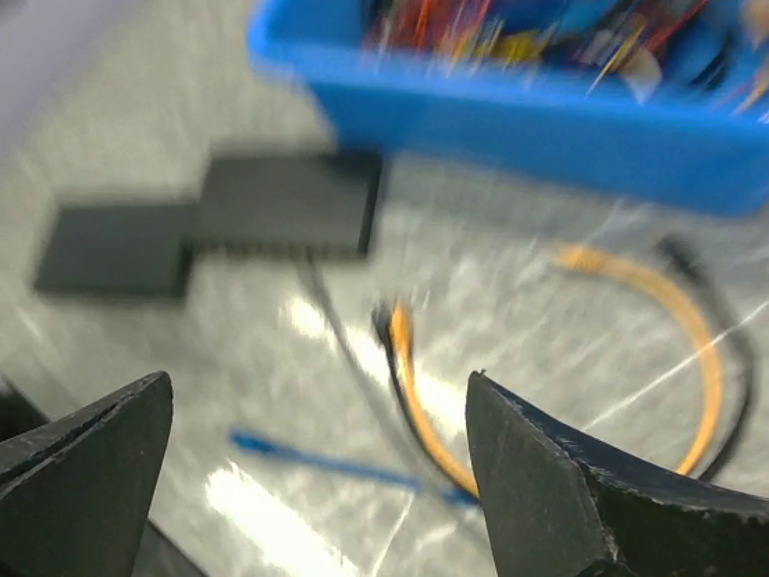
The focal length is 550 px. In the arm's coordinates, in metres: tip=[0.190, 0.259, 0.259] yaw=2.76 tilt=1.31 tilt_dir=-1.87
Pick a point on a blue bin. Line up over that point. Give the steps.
Blue bin: pixel (677, 149)
Where the gripper would land: (441, 492)
Error right in the picture ~ 0.162 m
Error up in the picture ~ 0.175 m
Picture right, in the arm's axes = (cos(yaw), sin(yaw)) = (cos(2.76), sin(2.76)) = (-0.928, 0.372)
Picture up, in the arm's axes = (-sin(yaw), cos(yaw)) = (-0.372, -0.928)
Move = error right * picture right + error up * picture up = 0.162 * (-0.928, 0.372) + 0.175 * (-0.372, -0.928) = (-0.215, -0.102) m
New position = tip + move = (0.190, 0.259) + (-0.215, -0.102) = (-0.025, 0.157) m
Distance to move = sqrt((-0.215)**2 + (-0.102)**2) = 0.238 m
Lined up before moving (within 0.02 m)? 0.238 >= 0.02, so no
